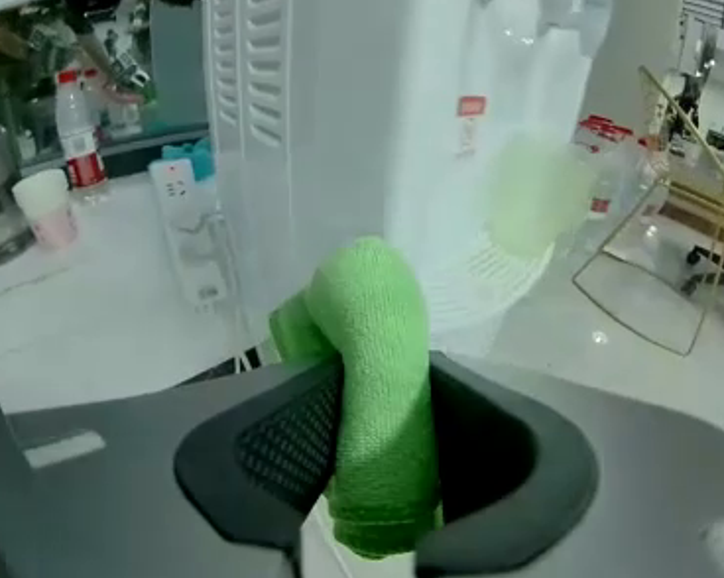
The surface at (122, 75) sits 47.9 cm from the camera.
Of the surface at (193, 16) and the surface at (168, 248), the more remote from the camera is the surface at (193, 16).
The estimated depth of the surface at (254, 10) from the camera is 12.2 cm.
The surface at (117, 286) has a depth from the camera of 29.9 cm.
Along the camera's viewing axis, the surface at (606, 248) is 102.5 cm out.
